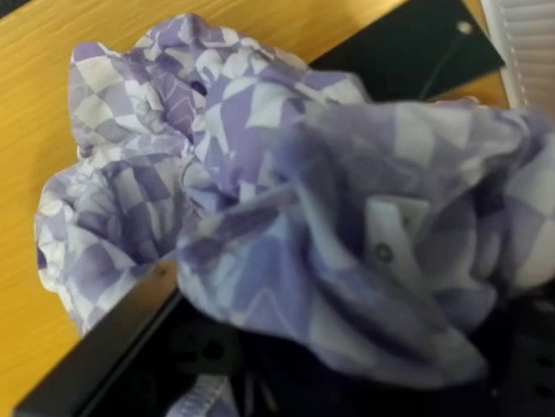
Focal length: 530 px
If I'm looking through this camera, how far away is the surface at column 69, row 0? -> 25.1 cm.
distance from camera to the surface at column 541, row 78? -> 23.5 cm.
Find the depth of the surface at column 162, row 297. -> 11.1 cm.
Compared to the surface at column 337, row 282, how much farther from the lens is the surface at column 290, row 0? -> 16.3 cm.
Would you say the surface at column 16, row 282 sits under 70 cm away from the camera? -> Yep.
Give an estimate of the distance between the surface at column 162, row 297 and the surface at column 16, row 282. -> 21.5 cm.
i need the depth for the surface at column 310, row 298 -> 9.5 cm.
